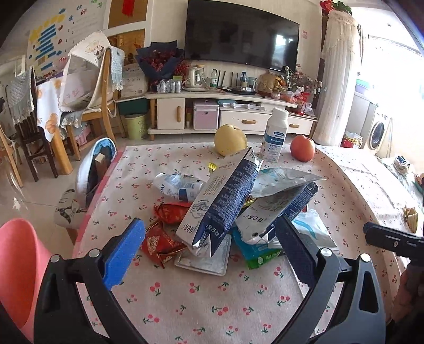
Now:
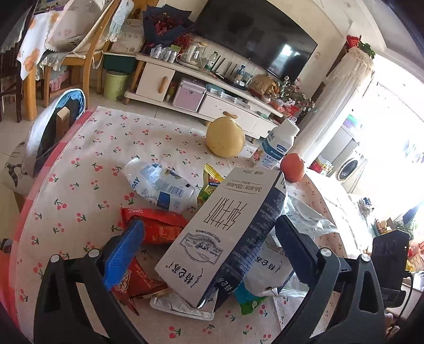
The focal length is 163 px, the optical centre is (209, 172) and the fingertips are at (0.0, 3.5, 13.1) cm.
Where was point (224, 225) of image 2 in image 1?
[213, 192]
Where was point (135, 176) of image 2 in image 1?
[161, 184]
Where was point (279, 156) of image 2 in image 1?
[280, 141]
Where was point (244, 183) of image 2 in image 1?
[228, 163]
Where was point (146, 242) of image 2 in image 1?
[172, 222]
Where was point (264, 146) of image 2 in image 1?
[265, 137]
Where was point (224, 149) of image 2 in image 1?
[231, 150]
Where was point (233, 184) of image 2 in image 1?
[222, 167]
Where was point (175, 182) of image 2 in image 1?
[189, 180]
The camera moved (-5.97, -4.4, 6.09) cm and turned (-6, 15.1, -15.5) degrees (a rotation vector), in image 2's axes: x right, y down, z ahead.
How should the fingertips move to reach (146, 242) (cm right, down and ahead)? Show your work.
In image 1: (172, 222)
Lens distortion: too large to triangulate
Depth by eye ~ 14.0 cm
Right of the camera ~ -6.2 cm
Down from the camera ~ 6.8 cm
From the fingertips = (right, down, depth) - fingertips = (-6.2, 6.8, 14.0) - (0.0, 3.5, 13.1) = (-6.2, 3.3, 0.9) cm
Between the fingers? no
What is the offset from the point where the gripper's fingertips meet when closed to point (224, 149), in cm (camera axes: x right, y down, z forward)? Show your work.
In image 1: (231, 150)
Lens distortion: small
With the camera's turn undone = (231, 150) rotated by (6, -15.1, 15.5) degrees = (196, 134)
Disparity in x = 196 - 224 = -28 px
Pixels from centre = 196 - 209 = -13 px
Depth = (focal length * move right - pixels from centre * move ahead) / disparity = (163 * (-5.97) - (-13) * 6.09) / (-28) = (-973.11 - (-79.17)) / (-28) = -893.94 / (-28) = 31.9 cm
Right of the camera = (x - centre x) * depth / focal length = (224 - 209) * 31.9 / 163 = 2.9 cm
Down from the camera = (y - centre y) * depth / focal length = (149 - 172) * 31.9 / 163 = -4.5 cm
From the fingertips = (right, down, depth) - fingertips = (2.9, -4.5, 31.9) - (0.0, 3.5, 13.1) = (2.9, -8.0, 18.8) cm
Between the fingers? no
